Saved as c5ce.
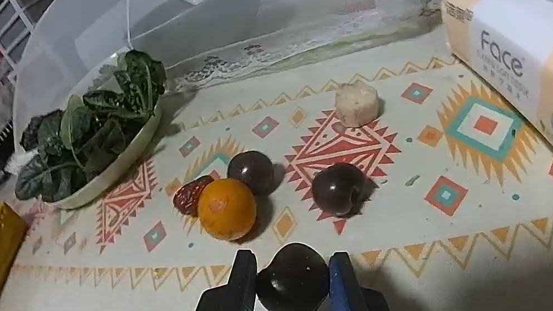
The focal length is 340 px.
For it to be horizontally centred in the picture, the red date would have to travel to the right.
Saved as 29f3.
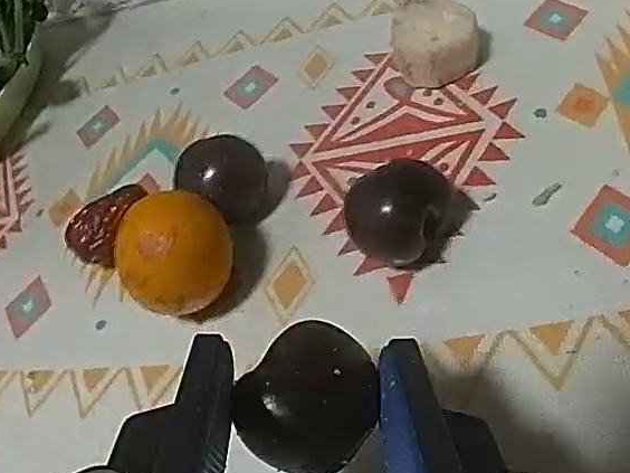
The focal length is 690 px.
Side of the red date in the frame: left.
